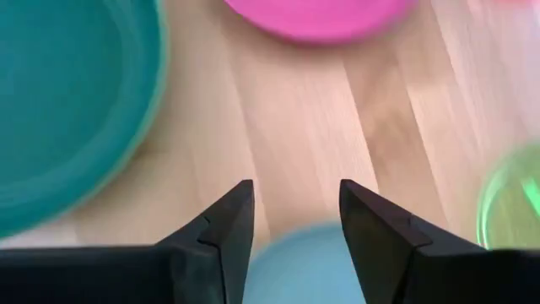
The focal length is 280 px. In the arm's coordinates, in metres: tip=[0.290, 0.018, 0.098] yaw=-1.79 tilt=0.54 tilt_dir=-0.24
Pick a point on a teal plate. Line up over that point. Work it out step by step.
Teal plate: pixel (83, 46)
Going straight down, the gripper lands at: (283, 201)
Gap right in the picture ≈ -0.157 m
Gap up in the picture ≈ 0.117 m
Picture right, in the arm's axes = (cos(yaw), sin(yaw)) = (cos(-1.79), sin(-1.79)) = (-0.217, -0.976)
Picture up, in the arm's axes = (-sin(yaw), cos(yaw)) = (0.976, -0.217)
Move = gap right · picture right + gap up · picture up = -0.157 · (-0.217, -0.976) + 0.117 · (0.976, -0.217) = (0.148, 0.128) m
Target = tip + move = (0.290, 0.018) + (0.148, 0.128) = (0.438, 0.146) m
Length of the move = √(0.148² + 0.128²) = 0.196 m
Already lined up (within 0.02 m)? 0.196 ≥ 0.02, so no
